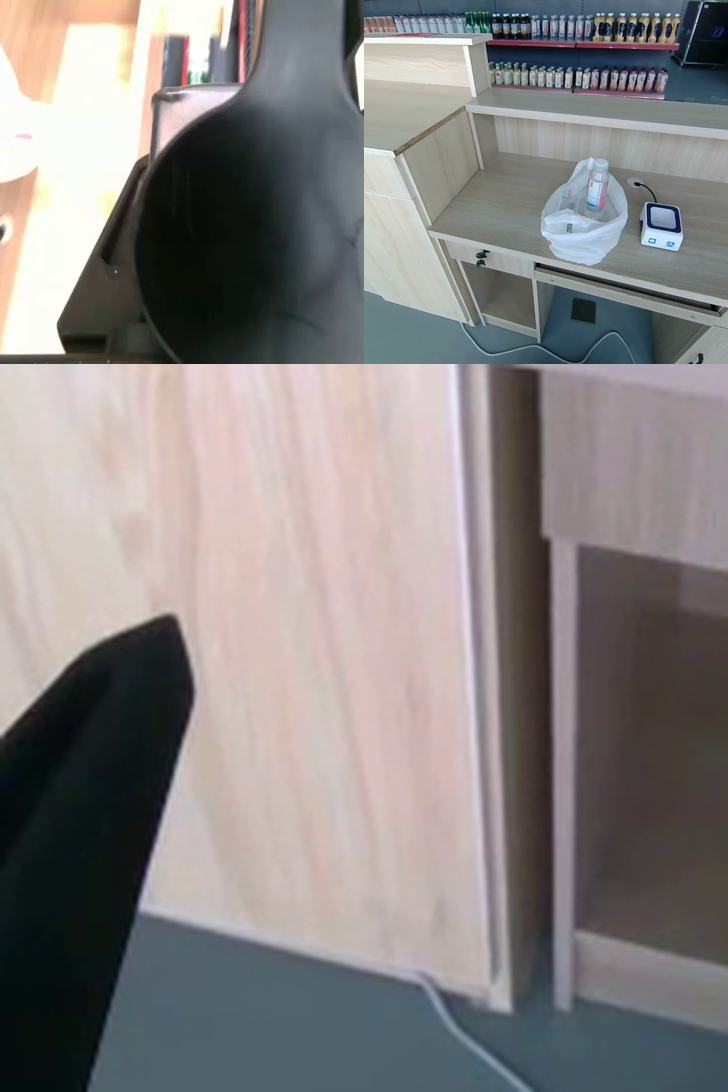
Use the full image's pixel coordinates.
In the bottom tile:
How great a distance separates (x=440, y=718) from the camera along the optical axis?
2.465 feet

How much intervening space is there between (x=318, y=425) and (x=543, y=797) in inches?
13.53

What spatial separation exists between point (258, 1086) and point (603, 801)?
13.40 inches

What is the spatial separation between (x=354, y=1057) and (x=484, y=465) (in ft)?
1.800

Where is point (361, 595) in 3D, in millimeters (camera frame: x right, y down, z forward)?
(2, -69, 700)

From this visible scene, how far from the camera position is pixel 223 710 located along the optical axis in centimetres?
81.4

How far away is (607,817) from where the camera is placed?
0.942m

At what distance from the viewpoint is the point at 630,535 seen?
622mm

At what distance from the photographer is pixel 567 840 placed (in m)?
0.845

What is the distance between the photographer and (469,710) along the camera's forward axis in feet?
2.421

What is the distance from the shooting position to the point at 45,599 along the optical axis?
792 millimetres

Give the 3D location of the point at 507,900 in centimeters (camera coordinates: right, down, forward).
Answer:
(10.1, 12.0, 88.2)

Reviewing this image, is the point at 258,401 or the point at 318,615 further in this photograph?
the point at 318,615

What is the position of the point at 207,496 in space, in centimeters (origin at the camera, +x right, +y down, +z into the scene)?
(-7.7, -11.8, 68.5)

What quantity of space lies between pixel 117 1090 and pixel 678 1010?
1.417 ft

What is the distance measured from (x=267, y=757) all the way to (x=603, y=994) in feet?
1.131

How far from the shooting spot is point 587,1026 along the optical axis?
996 millimetres

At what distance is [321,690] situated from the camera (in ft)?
2.521

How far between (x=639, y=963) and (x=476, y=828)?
0.214 metres
